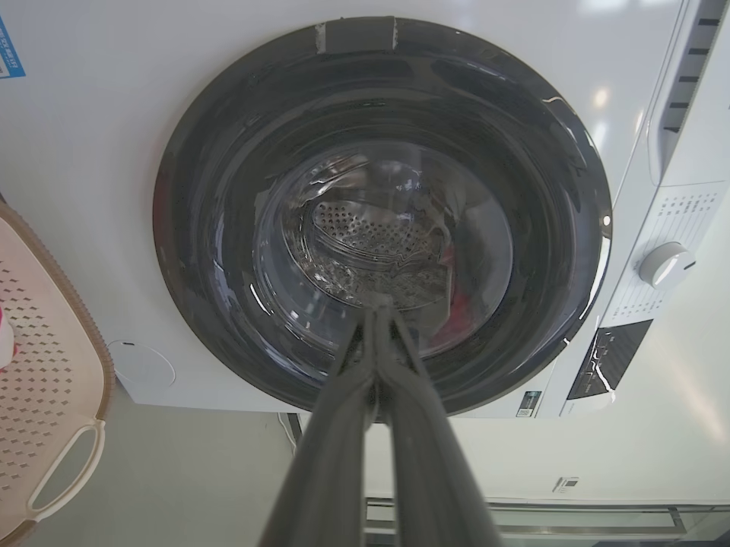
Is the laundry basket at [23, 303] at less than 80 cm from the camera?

yes

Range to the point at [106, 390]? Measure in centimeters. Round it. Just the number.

43

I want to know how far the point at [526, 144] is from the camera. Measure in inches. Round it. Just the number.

12

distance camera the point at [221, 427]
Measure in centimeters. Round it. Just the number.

94

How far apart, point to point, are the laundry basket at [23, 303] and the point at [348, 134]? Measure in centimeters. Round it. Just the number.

37

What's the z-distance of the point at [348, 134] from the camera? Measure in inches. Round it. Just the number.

13

